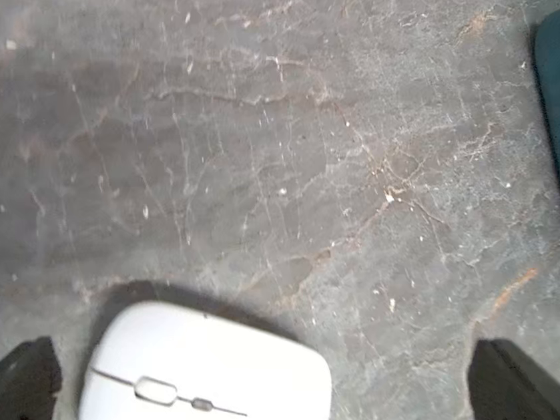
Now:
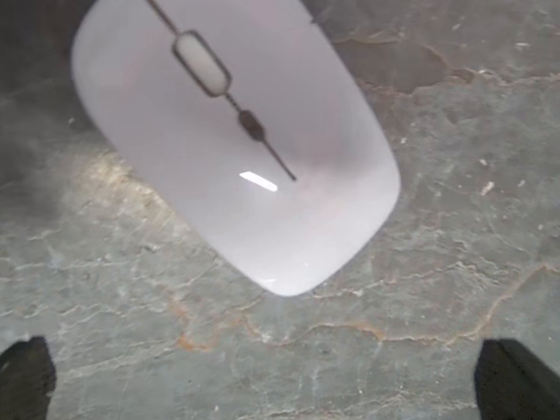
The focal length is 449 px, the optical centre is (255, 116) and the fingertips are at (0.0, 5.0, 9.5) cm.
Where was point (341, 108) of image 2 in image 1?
[252, 347]
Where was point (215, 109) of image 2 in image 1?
[176, 411]
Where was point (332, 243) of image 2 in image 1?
out of view
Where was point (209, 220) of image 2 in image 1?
out of view
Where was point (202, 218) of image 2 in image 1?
out of view
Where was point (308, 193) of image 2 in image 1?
[261, 414]
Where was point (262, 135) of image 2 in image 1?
[211, 405]
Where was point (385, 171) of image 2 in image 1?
[305, 359]
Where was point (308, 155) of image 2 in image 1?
[247, 393]
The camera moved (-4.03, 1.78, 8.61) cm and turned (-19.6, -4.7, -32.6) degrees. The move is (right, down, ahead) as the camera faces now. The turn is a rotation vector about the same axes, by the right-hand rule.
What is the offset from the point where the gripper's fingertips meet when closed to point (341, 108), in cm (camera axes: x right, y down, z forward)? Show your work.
In image 1: (252, 347)
Lens distortion: small
With the camera's turn undone = (252, 347) rotated by (19.6, 4.7, 32.6) degrees = (215, 159)
Disparity in x = 215 − 341 = -126 px
Pixels from centre = 215 − 255 = -40 px
Depth = (focal length × move right − pixels from centre × move ahead) / disparity = (449 × (-4.03) − (-40) × 8.61) / (-126) = (-1809.47 − (-344.4)) / (-126) = -1465.07 / (-126) = 11.6 cm
Right of the camera = (x − centre x) × depth / focal length = (341 − 255) × 11.6 / 449 = 2.2 cm
Down from the camera = (y − centre y) × depth / focal length = (108 − 116) × 11.6 / 449 = -0.2 cm
Offset = (right, down, depth) − fingertips = (2.2, -0.2, 11.6) − (0.0, 5.0, 9.5) = (2.2, -5.2, 2.1) cm
Would closing now pinch that exact spot? no
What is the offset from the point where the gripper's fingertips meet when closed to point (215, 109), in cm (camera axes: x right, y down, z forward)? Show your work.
In image 1: (176, 411)
Lens distortion: small, but non-square pixels can throw off triangulation
Estimated depth ≈ 10.6 cm
Right of the camera = (x − centre x) × depth / focal length = (215 − 255) × 10.6 / 449 = -0.9 cm
Down from the camera = (y − centre y) × depth / focal length = (109 − 116) × 10.6 / 449 = -0.2 cm
Offset = (right, down, depth) − fingertips = (-0.9, -0.2, 10.6) − (0.0, 5.0, 9.5) = (-0.9, -5.2, 1.1) cm
Would closing now pinch that exact spot? no
